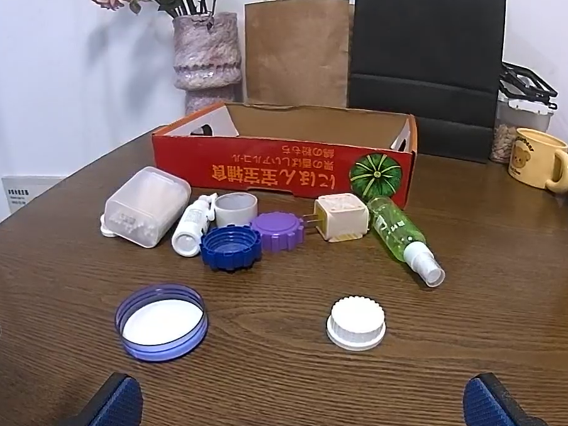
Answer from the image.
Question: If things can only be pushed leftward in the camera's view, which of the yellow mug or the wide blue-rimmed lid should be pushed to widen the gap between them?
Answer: The wide blue-rimmed lid.

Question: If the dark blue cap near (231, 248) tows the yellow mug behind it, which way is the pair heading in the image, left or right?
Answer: Left.

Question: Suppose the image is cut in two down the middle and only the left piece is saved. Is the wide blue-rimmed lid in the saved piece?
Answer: Yes.

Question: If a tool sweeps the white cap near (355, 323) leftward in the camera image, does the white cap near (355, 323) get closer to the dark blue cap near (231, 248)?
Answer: Yes.

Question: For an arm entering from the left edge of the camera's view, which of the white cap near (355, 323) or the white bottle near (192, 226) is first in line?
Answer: The white bottle.

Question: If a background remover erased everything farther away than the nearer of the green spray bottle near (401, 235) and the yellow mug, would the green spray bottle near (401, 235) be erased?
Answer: No.

